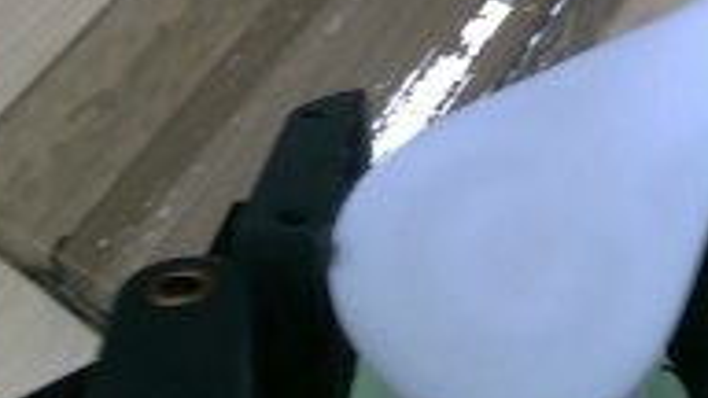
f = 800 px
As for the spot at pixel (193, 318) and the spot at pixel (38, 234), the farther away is the spot at pixel (38, 234).
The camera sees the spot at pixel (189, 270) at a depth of 7.6cm.
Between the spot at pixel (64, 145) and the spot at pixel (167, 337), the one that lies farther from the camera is the spot at pixel (64, 145).
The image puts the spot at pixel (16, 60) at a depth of 41.3cm.
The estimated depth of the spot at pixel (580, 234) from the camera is 8.1cm.
